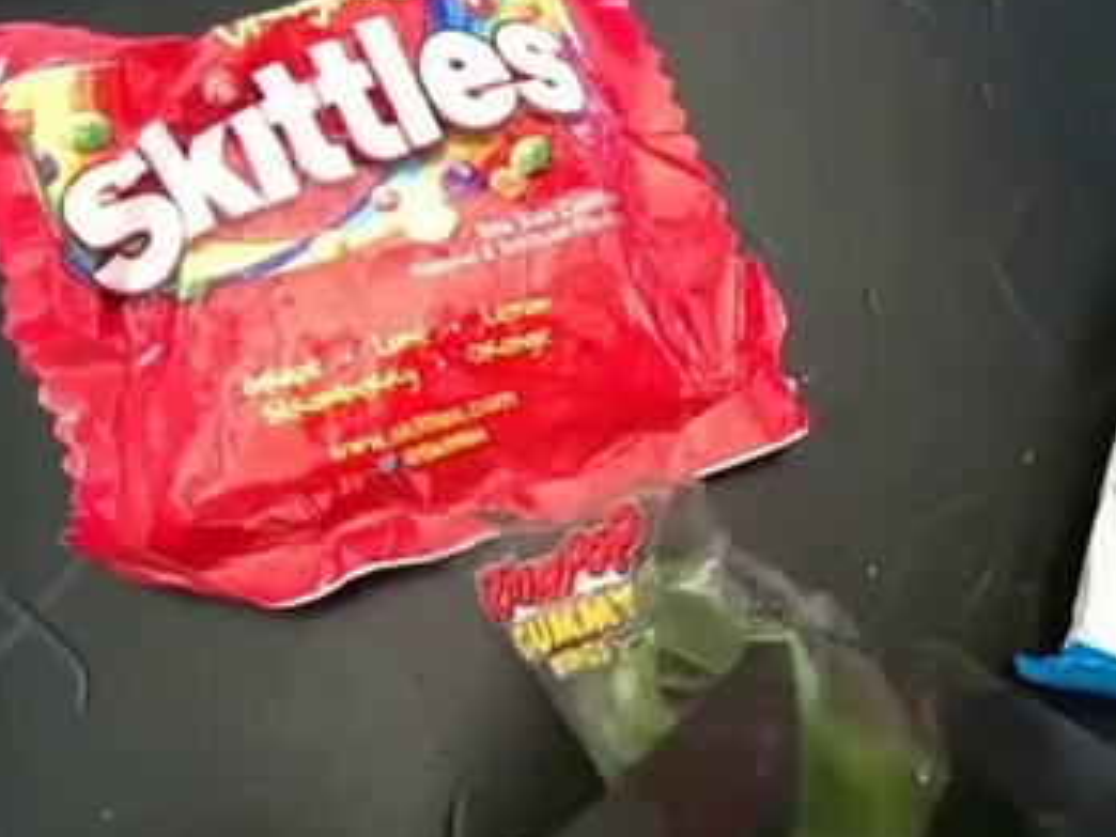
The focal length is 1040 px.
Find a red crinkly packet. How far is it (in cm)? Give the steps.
Position in the image: (396, 319)
Edges: (21, 353), (692, 145)
Apparent size = √((692 − 21)² + (353 − 145)²) = 702 px
Real size ≈ 7.8 cm
Depth = focal length × real size / apparent size = 1040 × 7.8 / 702 = 11.6 cm
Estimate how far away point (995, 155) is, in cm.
14.0
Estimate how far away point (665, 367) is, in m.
0.119
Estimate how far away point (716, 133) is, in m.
0.135
